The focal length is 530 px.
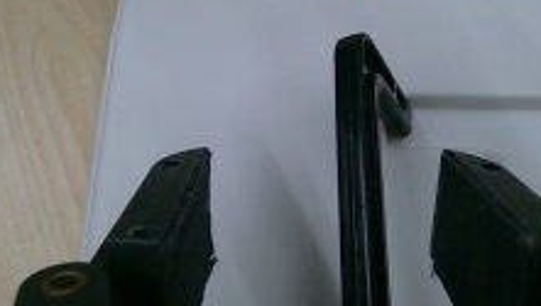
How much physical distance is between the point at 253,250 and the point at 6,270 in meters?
0.085

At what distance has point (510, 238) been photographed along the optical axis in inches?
2.97

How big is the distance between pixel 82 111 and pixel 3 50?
4.1 centimetres

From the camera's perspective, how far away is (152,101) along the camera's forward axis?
0.159 meters

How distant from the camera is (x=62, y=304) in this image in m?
0.067

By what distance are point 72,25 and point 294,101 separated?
98 millimetres

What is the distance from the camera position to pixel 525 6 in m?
0.167

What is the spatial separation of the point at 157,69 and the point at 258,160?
42 mm

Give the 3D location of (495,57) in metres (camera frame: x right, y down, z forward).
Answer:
(0.069, -0.029, 0.162)

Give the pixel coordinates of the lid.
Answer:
(390, 162)

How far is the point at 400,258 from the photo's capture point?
5.63 inches

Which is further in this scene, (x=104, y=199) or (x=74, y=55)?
(x=74, y=55)

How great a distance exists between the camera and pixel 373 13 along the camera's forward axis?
0.546 feet

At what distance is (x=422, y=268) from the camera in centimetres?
14.2

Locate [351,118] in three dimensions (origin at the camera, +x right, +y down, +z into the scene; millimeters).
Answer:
(14, -6, 94)

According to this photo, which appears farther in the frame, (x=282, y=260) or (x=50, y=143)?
(x=50, y=143)

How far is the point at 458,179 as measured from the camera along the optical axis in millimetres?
91
